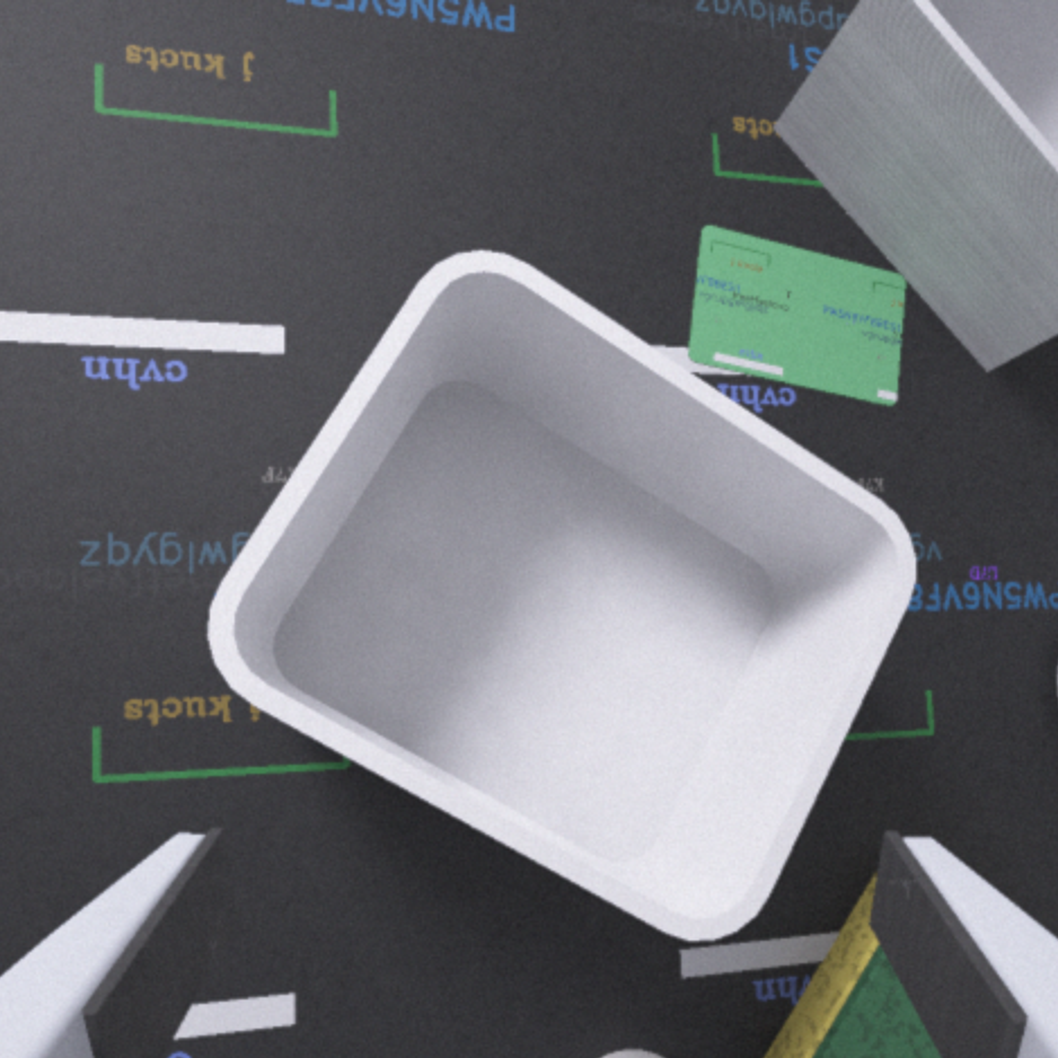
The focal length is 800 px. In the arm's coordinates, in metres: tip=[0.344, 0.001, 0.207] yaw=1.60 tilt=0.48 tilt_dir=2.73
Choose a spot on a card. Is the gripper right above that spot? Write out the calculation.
Card: at (797, 316)
Going straight down, the gripper lands at: (439, 761)
Offset right in the image ≈ 0.134 m
Offset up in the image ≈ 0.165 m
Image right, in the arm's axes = (cos(yaw), sin(yaw)) = (cos(1.60), sin(1.60)) = (-0.029, 1.000)
Image up, in the arm's axes = (-sin(yaw), cos(yaw)) = (-1.000, -0.029)
Move = offset right · image right + offset up · image up = 0.134 · (-0.029, 1.000) + 0.165 · (-1.000, -0.029) = (-0.169, 0.129) m
Target = tip + move = (0.344, 0.001) + (-0.169, 0.129) = (0.175, 0.130) m
Length of the move = √((-0.169)² + 0.129²) = 0.213 m
Lined up (within 0.02 m)? 0.213 ≥ 0.02, so no
